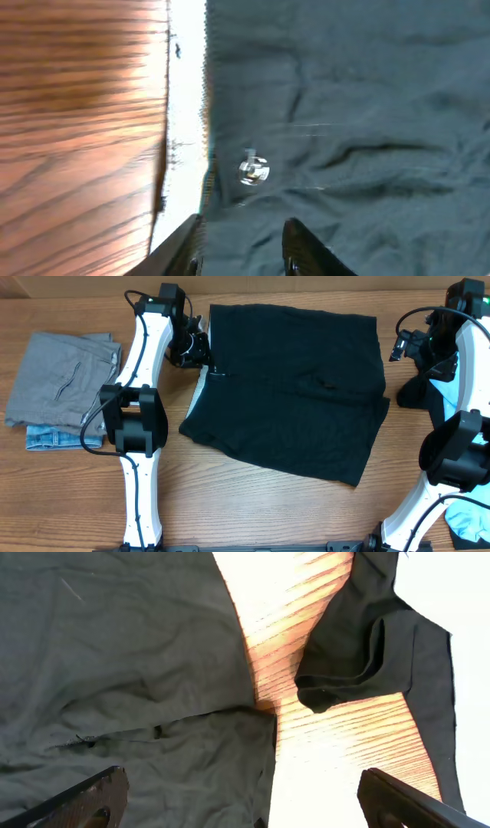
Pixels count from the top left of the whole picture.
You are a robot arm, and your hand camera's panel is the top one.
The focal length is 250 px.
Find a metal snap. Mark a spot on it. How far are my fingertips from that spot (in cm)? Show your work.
Where the fingertips would meet: pixel (243, 227), depth: about 9.5 cm
Metal snap: pixel (253, 171), depth: about 15.2 cm
Forward = object depth - fingertip depth = 15.2 - 9.5 = 5.7 cm
Right of the fingertips: about 0.6 cm
Down from the fingertips: about -1.4 cm
Distance = sqrt(forward^2 + right^2 + down^2) = sqrt(5.7^2 + 0.6^2 + (-1.4)^2) = 5.9 cm
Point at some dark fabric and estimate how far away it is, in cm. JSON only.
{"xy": [368, 114], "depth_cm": 17.7}
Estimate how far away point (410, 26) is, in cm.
16.3
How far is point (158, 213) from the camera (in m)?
0.137
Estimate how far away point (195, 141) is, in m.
0.130
